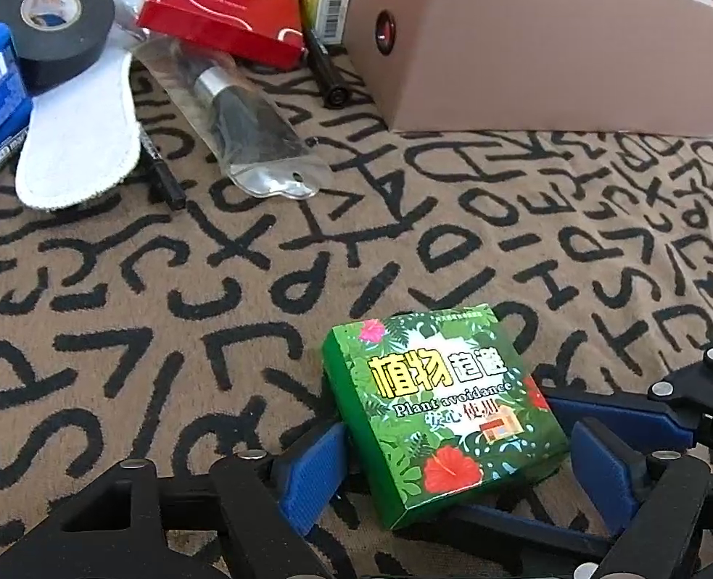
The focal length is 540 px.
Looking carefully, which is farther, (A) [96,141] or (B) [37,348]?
(A) [96,141]

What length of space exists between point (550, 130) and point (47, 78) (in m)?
0.302

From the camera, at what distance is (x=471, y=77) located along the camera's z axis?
27.0 cm

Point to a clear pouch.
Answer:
[239, 121]

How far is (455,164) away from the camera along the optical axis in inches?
10.81

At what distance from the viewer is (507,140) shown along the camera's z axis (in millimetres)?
303

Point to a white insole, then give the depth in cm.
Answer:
(80, 143), 21.1 cm

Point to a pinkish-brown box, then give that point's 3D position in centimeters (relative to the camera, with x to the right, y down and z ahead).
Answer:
(544, 27), at (9.3, -14.0, 24.9)

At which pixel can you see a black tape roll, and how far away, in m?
(54, 19), 0.239 m

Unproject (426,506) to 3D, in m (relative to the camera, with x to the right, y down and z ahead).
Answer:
(0.017, 0.057, 0.133)

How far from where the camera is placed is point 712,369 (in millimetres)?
150

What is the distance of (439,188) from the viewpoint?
25.7cm

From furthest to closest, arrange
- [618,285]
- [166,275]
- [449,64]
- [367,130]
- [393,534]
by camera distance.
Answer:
[367,130], [449,64], [618,285], [166,275], [393,534]

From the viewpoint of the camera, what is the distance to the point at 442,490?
13.3 cm

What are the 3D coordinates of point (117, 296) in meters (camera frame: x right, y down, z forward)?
(-0.087, 0.002, 0.183)

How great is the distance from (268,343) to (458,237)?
10.1 centimetres

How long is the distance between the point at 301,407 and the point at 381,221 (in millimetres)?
97

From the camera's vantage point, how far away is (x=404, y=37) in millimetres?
257

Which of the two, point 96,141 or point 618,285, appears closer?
point 96,141

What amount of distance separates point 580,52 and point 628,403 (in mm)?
215

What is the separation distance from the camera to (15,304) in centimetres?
17.1

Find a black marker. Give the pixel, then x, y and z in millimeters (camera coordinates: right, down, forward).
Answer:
(326, 70), at (-21, -125, 295)

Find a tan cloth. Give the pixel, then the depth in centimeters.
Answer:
(515,259), 23.4 centimeters
